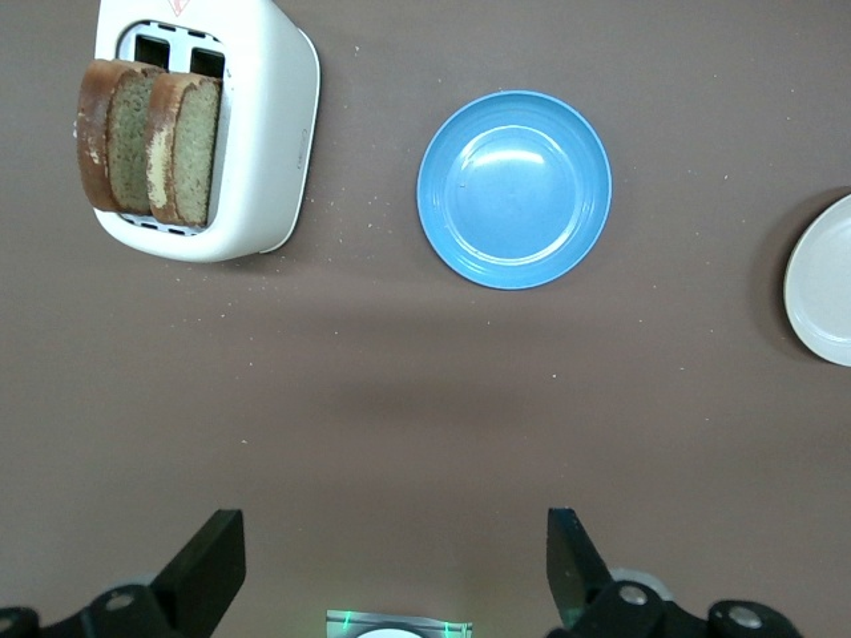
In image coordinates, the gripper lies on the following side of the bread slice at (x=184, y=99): right.
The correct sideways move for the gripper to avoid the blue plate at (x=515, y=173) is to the left.
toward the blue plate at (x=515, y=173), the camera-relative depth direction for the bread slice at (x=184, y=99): farther
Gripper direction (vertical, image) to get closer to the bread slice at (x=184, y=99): up.
